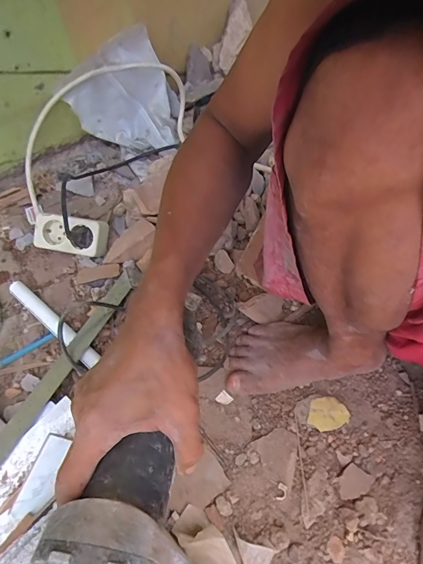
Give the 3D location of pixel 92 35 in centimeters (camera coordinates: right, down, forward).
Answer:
(-20.1, -41.7, 62.8)

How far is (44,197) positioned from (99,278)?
0.674 feet

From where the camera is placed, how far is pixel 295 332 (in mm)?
512

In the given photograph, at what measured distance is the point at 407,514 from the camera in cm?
44.0

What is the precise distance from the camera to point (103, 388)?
24.0cm

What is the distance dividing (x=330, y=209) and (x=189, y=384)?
145mm

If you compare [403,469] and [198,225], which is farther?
[403,469]

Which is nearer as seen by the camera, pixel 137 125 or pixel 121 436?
pixel 121 436

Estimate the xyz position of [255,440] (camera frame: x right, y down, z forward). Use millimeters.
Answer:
(55, 200, 469)

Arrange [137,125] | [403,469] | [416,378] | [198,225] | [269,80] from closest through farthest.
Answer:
[269,80]
[198,225]
[403,469]
[416,378]
[137,125]

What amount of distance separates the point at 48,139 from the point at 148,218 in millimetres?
225

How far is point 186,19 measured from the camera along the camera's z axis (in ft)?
2.041

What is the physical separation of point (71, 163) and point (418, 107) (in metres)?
0.673

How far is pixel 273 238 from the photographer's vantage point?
289mm

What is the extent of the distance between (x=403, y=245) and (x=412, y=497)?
394 millimetres

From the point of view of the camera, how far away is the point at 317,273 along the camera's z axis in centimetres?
28.2

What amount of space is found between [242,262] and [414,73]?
43.1 centimetres

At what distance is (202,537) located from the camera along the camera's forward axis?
367mm

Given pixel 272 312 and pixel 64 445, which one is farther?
pixel 272 312

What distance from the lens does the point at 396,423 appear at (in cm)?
48.4

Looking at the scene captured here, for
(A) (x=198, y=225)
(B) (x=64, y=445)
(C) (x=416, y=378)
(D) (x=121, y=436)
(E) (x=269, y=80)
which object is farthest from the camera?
(C) (x=416, y=378)

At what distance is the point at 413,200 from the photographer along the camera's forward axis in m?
0.186

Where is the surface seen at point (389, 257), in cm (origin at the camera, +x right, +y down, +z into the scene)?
(10.4, -1.4, 21.8)
